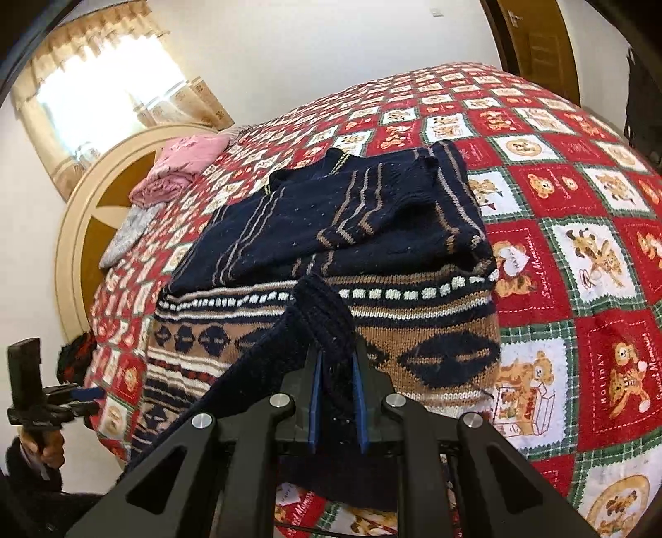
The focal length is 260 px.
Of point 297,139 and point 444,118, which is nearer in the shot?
point 444,118

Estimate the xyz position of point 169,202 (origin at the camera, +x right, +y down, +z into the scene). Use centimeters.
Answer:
(-82.2, -41.7, 103.8)

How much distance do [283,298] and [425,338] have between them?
0.444 ft

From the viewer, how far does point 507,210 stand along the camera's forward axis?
0.19 m

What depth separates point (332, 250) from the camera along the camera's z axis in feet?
0.77

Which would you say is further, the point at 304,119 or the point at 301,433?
the point at 304,119

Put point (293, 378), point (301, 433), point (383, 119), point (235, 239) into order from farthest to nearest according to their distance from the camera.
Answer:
1. point (383, 119)
2. point (235, 239)
3. point (293, 378)
4. point (301, 433)

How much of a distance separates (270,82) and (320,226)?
2202 mm

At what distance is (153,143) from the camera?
3.817ft

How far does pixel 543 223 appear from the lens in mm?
161

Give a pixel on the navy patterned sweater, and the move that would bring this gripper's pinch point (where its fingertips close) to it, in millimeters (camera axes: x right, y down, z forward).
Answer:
[331, 265], offset (-3, -54, 95)

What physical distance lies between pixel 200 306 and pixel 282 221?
0.15 metres

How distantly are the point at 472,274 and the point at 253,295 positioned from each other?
208mm

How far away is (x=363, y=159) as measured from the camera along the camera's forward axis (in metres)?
0.32

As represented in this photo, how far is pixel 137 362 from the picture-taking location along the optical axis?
330mm

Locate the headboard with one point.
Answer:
(78, 240)

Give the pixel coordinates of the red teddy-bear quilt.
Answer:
[579, 231]

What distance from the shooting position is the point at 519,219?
0.18m

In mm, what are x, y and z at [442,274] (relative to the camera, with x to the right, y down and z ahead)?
(79, -8, 172)

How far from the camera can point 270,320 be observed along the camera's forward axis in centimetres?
23.0
